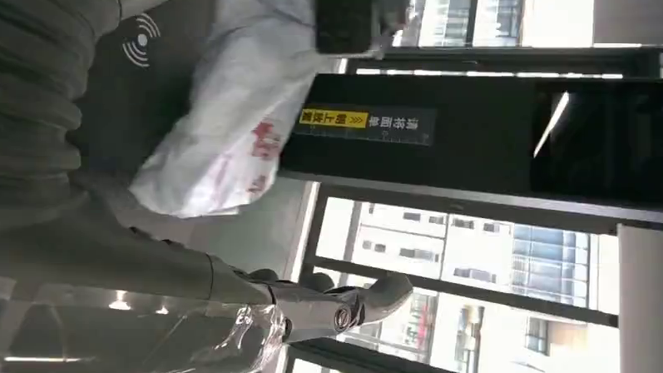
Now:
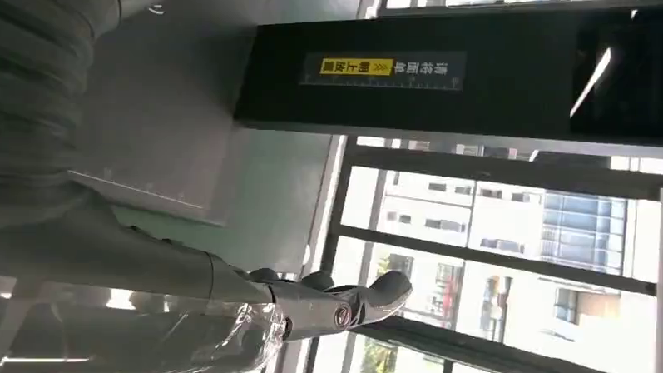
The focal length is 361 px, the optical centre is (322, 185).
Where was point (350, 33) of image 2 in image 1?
[328, 86]
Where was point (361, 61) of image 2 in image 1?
[338, 113]
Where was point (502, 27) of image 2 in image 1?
[469, 88]
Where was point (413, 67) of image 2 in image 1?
[387, 121]
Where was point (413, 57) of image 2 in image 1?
[387, 112]
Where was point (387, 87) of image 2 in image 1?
[361, 140]
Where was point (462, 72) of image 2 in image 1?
[432, 129]
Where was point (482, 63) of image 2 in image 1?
[450, 121]
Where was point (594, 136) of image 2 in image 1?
[552, 193]
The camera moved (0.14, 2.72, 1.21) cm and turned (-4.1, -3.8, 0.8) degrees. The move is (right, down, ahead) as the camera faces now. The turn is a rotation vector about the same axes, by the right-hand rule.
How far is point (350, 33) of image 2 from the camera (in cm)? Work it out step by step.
Same point in image 1: (328, 86)
Lens distortion: small
Without the rotation = (328, 86) rotated by (4.1, 3.8, -0.8) degrees = (351, 57)
Parallax in y = 57 - 33 = 24 px
Pixels from centre = 57 - 185 = -128 px
Depth = (focal length * move down - pixels from centre * move ahead) / parallax = (361 * 2.72 - (-128) * 1.21) / 24 = (981.92 - (-154.88)) / 24 = 1136.8 / 24 = 47.4 cm
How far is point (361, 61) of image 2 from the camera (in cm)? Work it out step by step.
Same point in image 1: (338, 113)
Lens distortion: small
Without the rotation = (338, 113) rotated by (4.1, 3.8, -0.8) degrees = (361, 85)
Parallax in y = 85 - 61 = 24 px
Pixels from centre = 85 - 185 = -100 px
Depth = (focal length * move down - pixels from centre * move ahead) / parallax = (361 * 2.72 - (-100) * 1.21) / 24 = (981.92 - (-121)) / 24 = 1102.92 / 24 = 46.0 cm
